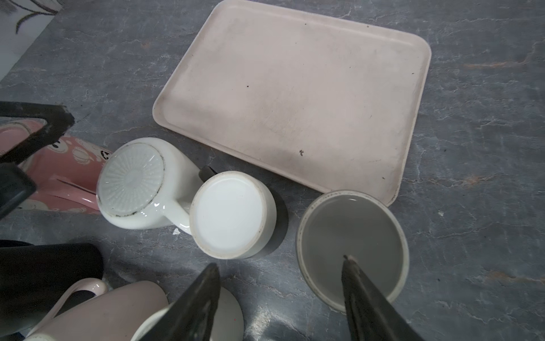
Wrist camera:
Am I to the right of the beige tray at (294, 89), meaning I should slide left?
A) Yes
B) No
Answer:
B) No
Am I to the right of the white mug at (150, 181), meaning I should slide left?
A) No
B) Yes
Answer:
B) Yes
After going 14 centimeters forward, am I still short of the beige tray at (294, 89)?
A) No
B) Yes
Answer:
B) Yes
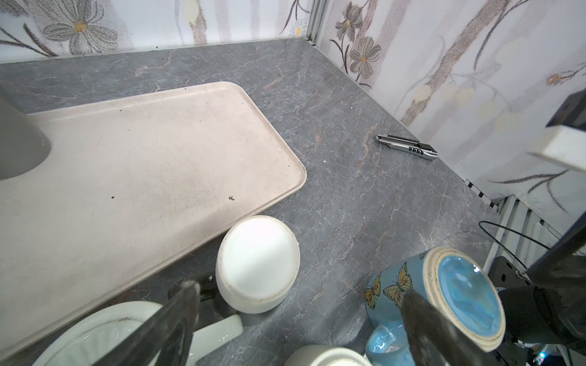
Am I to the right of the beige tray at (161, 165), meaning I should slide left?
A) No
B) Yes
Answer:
B) Yes
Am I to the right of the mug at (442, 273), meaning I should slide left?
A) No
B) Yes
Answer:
A) No
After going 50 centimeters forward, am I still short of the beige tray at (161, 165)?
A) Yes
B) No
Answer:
B) No
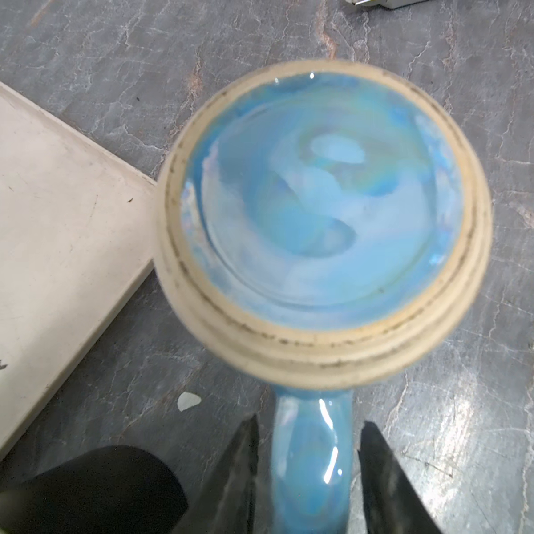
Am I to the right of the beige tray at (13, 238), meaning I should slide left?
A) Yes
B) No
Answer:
A) Yes
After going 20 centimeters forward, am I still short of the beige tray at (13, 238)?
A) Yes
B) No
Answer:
B) No
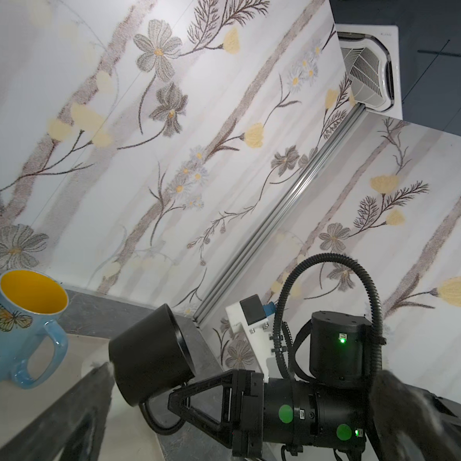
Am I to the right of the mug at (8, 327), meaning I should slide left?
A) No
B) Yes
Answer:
B) Yes
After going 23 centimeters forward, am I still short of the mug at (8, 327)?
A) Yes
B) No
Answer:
B) No
